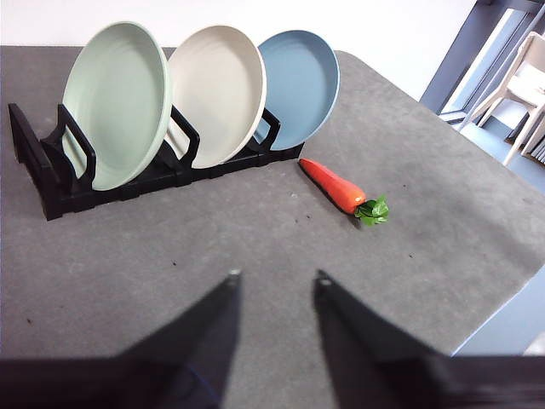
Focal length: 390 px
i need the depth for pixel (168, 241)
Approx. 0.466 metres
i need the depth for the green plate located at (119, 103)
Approx. 0.485 metres
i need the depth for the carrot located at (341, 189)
Approx. 0.601 metres
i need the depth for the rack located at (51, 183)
Approx. 0.410 metres
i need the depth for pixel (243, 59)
Approx. 0.530 metres
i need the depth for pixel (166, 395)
Approx. 0.100 metres
